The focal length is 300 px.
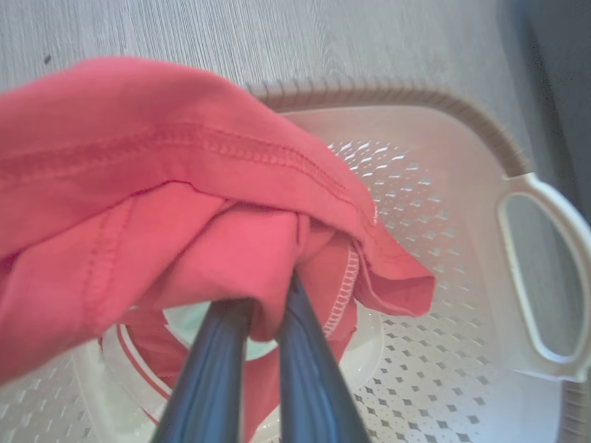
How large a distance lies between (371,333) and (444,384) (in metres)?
0.07

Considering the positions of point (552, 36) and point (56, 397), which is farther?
point (552, 36)

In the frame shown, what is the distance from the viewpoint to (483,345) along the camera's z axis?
193 mm

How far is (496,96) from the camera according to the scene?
40.9 cm

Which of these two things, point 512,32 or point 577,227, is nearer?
point 577,227

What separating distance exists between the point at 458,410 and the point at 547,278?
31.6cm

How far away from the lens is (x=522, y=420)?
0.17 meters

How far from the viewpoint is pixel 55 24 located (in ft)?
0.70

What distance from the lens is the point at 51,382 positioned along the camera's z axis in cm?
17.0

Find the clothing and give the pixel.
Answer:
[124,184]

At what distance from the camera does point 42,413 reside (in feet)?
0.54

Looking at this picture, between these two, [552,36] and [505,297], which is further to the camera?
[552,36]

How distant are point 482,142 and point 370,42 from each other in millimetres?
247

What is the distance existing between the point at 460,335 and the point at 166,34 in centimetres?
32.9

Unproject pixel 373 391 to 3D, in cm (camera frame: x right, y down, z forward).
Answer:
(6.3, 13.9, 25.4)

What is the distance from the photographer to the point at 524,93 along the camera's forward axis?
1.363ft

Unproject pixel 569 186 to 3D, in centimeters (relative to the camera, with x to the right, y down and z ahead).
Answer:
(33.6, -4.3, 38.4)

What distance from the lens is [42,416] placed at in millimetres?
164
